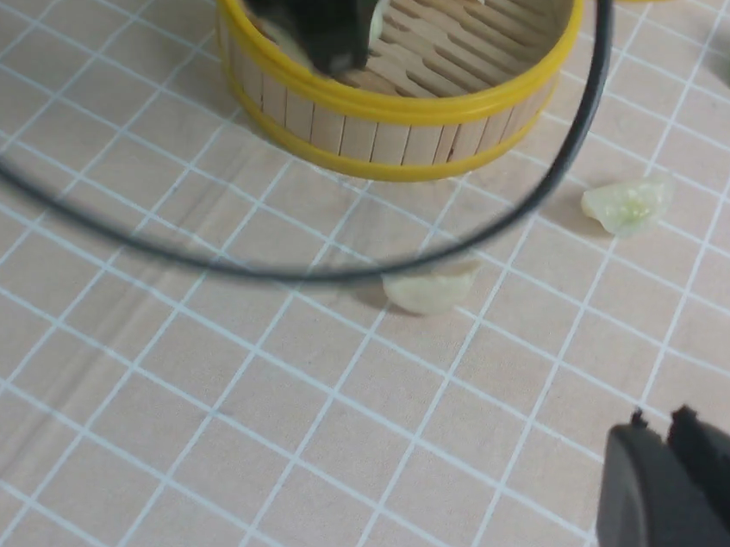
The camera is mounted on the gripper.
> Tell me the distance from the camera to pixel [64, 448]. Report lengths in centimeters. A rough figure will do. Write numbers in words.
Thirty-eight centimetres
> Is pixel [663, 115] set back farther from the camera than pixel [358, 469]?
Yep
> Pixel [121, 208] nearer to the lens than pixel [218, 538]?
Nope
> What's the camera depth reading for pixel [194, 153] (centimeters)? A rough figure will do. Write numbers in words.
Forty-seven centimetres
> What depth does the camera see pixel [226, 129] at (centimeters)? A rough figure will do. Write numbers in words.
Forty-eight centimetres
> I want to know how far pixel [226, 129] is from pixel [194, 153]. Report lengths in centimeters. A rough figure will do. Write numbers in words.
Three centimetres
